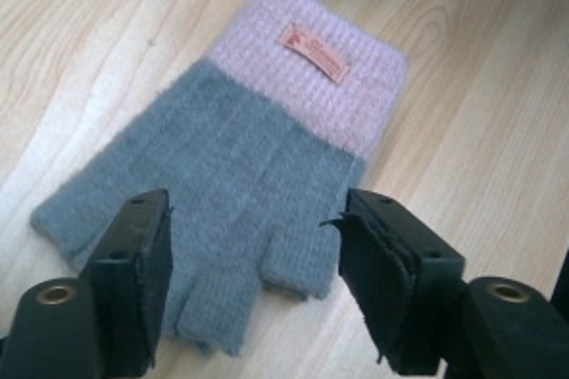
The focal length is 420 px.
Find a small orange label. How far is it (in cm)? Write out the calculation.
Position in the image: (316, 52)
Opposite edges: (287, 31), (345, 75)
Apparent size = sqrt((345 - 287)^2 + (75 - 31)^2) = 73 px
Actual size: about 3.1 cm
Distance from the camera = focal length * actual size / apparent size = 420 * 3.1 / 73 = 17.8 cm
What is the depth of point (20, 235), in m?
0.174
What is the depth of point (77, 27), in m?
0.208
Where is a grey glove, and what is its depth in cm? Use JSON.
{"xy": [237, 193], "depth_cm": 18.7}
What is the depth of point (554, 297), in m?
0.206
